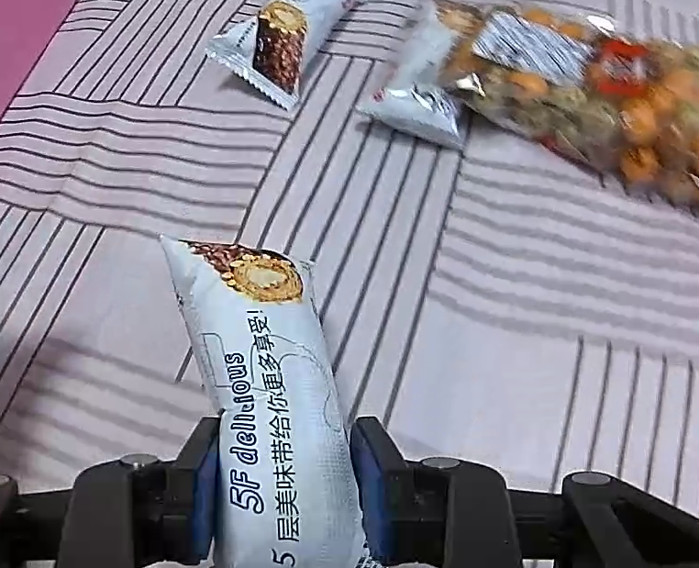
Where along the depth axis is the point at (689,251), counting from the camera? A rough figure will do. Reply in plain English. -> It's about 25 centimeters away.
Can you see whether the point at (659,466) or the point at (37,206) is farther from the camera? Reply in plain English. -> The point at (37,206) is further.
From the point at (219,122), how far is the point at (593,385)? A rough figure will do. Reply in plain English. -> 19 centimeters
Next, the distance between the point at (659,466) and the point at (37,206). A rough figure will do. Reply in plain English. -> My estimate is 27 centimeters.
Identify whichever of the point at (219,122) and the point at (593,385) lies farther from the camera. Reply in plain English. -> It's the point at (219,122).
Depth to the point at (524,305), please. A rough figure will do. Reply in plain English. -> Roughly 24 centimeters from the viewpoint.
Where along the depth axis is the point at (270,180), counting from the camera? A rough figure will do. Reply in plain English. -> Approximately 28 centimeters.
